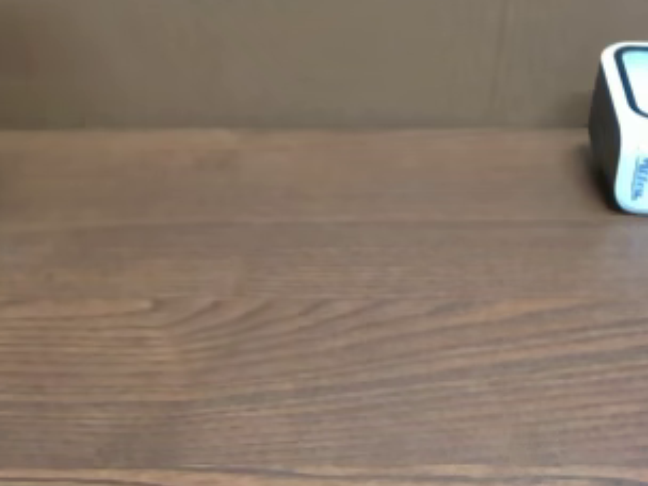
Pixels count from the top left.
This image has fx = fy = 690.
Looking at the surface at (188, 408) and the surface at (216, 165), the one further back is the surface at (216, 165).
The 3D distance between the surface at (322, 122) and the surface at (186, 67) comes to 0.132 m.
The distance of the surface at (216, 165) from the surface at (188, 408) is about 0.269 m.
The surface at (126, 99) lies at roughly 0.621 m from the camera.
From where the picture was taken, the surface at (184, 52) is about 0.599 m away.
